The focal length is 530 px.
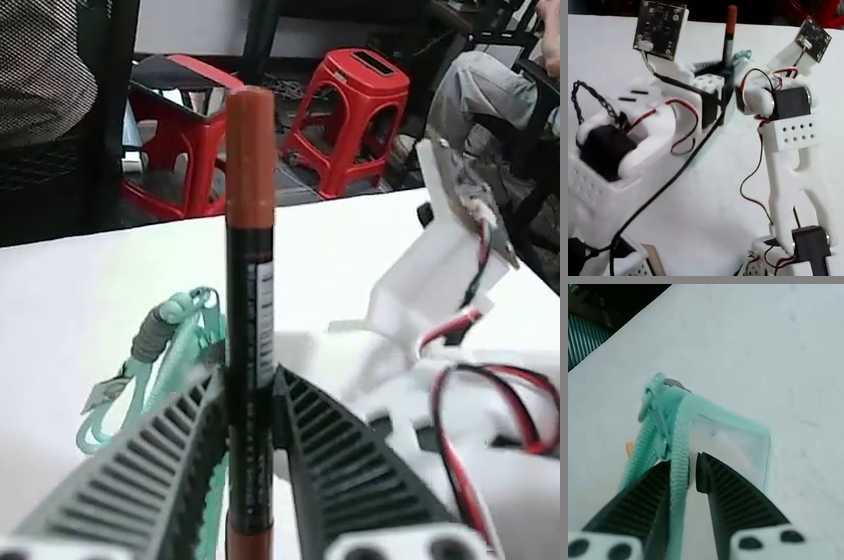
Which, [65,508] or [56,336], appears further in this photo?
[56,336]

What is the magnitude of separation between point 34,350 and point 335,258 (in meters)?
0.315

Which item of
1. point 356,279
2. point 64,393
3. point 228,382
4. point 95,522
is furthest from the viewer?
point 356,279

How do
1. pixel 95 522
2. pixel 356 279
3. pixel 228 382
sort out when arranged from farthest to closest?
pixel 356 279 → pixel 228 382 → pixel 95 522

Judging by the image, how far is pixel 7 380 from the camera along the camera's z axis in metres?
0.410

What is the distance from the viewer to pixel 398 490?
0.088m

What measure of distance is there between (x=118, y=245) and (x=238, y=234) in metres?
0.446

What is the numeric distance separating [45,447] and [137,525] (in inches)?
13.59

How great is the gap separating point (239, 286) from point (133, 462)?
0.142ft

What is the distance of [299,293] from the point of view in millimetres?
535

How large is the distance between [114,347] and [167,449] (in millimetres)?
374

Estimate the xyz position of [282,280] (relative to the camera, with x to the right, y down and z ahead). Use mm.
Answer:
(3, 1, 547)

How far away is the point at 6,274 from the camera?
0.481m

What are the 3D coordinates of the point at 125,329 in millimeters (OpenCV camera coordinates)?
(-137, 44, 464)

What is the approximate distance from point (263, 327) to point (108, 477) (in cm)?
4.7

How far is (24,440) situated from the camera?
15.01 inches

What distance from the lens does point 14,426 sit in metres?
0.387

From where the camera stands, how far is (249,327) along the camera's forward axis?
4.72 inches

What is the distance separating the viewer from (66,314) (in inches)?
18.23

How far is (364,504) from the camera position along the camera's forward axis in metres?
0.086

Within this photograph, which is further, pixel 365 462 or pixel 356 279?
pixel 356 279

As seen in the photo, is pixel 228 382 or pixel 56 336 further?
pixel 56 336

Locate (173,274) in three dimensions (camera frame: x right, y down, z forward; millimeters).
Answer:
(-106, -5, 519)
